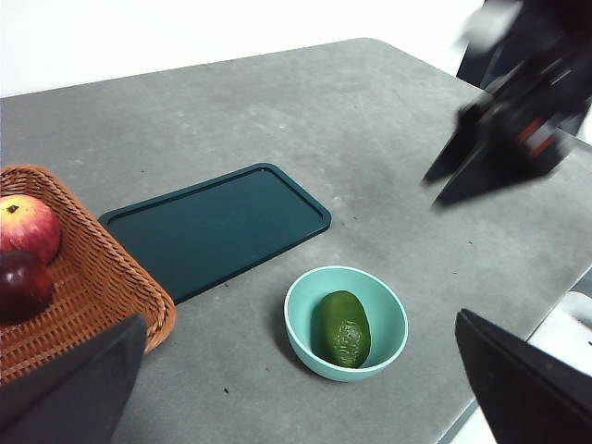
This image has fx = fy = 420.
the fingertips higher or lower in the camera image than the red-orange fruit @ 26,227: lower
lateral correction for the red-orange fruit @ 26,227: left
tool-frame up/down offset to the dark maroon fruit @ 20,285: down by 0.109 m
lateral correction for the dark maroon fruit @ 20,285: left
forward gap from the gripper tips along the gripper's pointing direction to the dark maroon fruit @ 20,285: 0.220 m
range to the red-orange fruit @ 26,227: 0.400 m
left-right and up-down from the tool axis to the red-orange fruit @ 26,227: left by 0.263 m; down by 0.073 m
